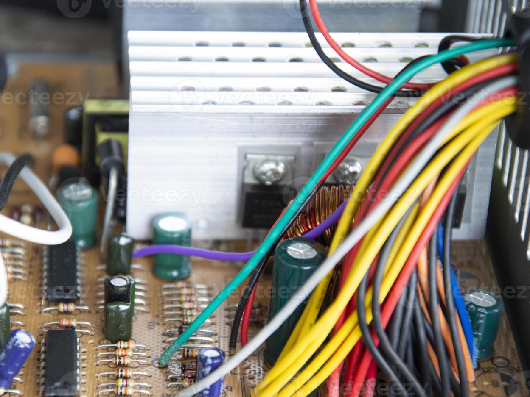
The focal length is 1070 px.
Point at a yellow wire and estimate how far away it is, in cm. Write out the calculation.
Pixel: (354, 206)
Edge pixels: (251, 393), (497, 56)
Size in the image = sqrt((497 - 251)^2 + (393 - 56)^2) = 417 px
Physical size: about 7.7 cm
Distance from the camera = focal length * physical size / size in the image = 1070 * 7.7 / 417 = 19.8 cm
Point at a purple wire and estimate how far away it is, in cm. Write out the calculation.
Pixel: (232, 255)
Edge pixels: (133, 257), (337, 221)
Size in the image = sqrt((337 - 133)^2 + (257 - 221)^2) = 207 px
Physical size: about 4.4 cm
Distance from the camera = focal length * physical size / size in the image = 1070 * 4.4 / 207 = 22.7 cm
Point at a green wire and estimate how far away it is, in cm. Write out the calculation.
Pixel: (318, 176)
Edge pixels: (158, 361), (494, 39)
Size in the image = sqrt((494 - 158)^2 + (361 - 39)^2) = 465 px
Physical size: about 8.9 cm
Distance from the camera = focal length * physical size / size in the image = 1070 * 8.9 / 465 = 20.5 cm
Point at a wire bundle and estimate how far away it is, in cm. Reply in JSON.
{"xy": [379, 221], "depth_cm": 19.4}
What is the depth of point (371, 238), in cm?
19.4
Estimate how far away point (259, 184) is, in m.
0.23
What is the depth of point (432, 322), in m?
0.20
